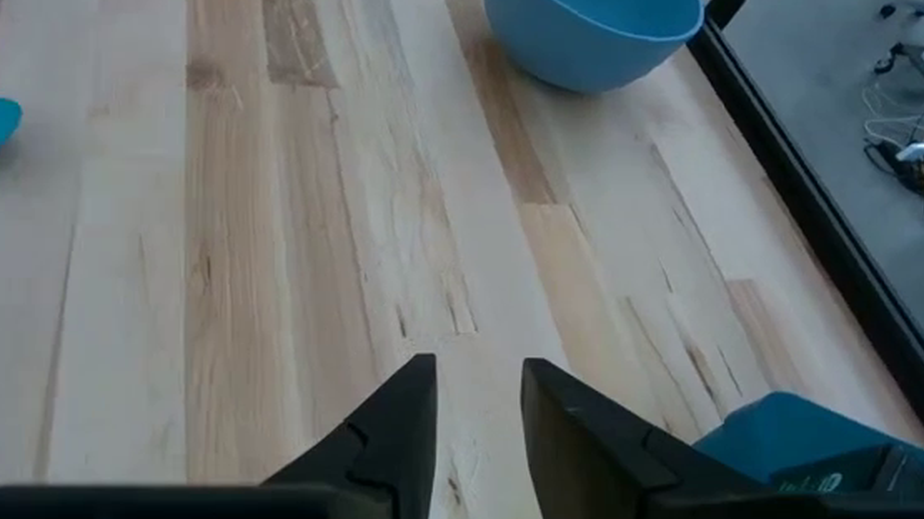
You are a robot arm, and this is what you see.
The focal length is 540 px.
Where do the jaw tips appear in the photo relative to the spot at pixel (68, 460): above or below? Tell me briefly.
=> In the photo, the jaw tips are above the spot at pixel (68, 460).
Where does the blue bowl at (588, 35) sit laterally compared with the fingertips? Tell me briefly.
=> About 8.0 cm to the right, I think.
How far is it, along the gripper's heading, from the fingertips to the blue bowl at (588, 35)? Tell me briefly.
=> Roughly 25.0 cm ahead of the tips.
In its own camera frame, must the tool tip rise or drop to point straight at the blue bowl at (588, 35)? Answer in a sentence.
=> That's a move up.
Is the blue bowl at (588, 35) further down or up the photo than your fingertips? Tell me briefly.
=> In the photo, the blue bowl at (588, 35) appears further up.
